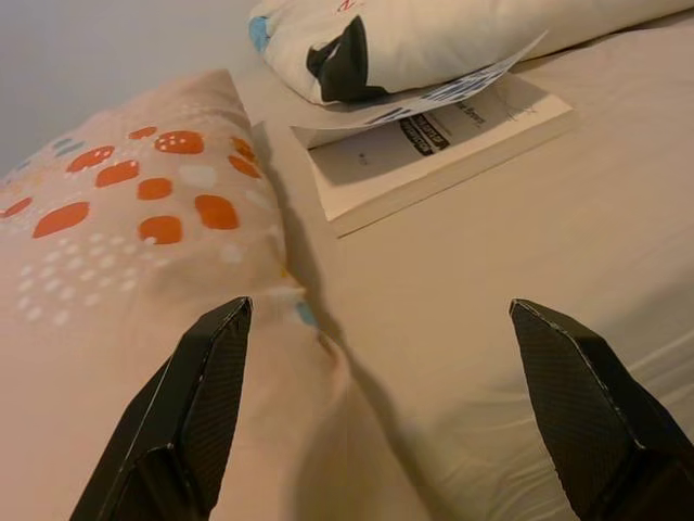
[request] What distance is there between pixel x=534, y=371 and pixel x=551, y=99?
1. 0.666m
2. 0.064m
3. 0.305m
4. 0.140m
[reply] 3.
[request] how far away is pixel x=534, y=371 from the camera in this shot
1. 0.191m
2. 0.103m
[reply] 2.
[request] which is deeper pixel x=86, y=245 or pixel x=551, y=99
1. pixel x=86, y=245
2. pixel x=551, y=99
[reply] 2.
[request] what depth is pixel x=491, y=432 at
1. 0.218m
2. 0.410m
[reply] 1.
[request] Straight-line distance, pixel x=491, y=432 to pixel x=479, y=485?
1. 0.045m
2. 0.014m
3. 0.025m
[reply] 3.
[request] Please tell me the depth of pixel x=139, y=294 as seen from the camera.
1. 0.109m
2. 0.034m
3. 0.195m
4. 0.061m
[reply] 3.
